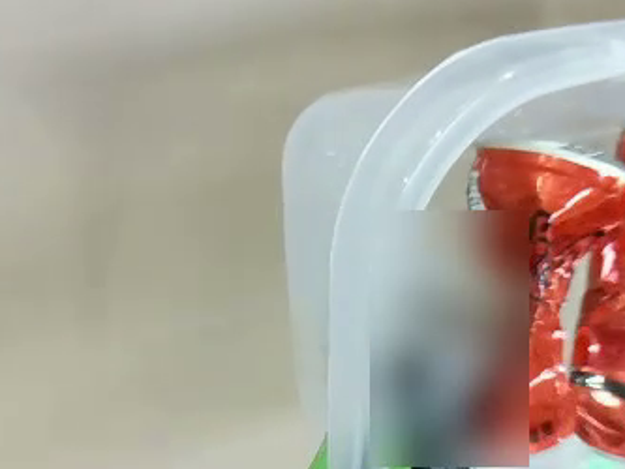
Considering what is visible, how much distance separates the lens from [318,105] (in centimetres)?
39.0

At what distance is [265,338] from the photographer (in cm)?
42.0

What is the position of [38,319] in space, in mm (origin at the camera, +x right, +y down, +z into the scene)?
(-155, 46, 362)

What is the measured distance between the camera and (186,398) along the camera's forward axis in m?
0.41

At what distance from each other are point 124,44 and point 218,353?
0.628ft

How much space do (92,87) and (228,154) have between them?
86mm

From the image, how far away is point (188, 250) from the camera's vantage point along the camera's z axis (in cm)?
38.9

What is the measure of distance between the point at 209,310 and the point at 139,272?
49 millimetres

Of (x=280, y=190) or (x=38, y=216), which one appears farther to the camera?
(x=280, y=190)

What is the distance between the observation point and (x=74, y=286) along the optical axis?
0.37m

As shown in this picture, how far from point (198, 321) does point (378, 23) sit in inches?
8.33

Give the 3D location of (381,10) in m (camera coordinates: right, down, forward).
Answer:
(0.042, -0.139, 0.404)

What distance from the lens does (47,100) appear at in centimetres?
34.1

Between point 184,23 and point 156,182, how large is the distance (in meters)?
0.09

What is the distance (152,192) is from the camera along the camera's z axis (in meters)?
0.37

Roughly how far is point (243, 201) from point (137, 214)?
0.06m

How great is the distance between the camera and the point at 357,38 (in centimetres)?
40.2

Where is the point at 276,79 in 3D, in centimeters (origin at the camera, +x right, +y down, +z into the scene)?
(-2.1, -9.0, 38.8)

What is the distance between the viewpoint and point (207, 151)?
0.38 metres

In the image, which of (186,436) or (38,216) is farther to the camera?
(186,436)
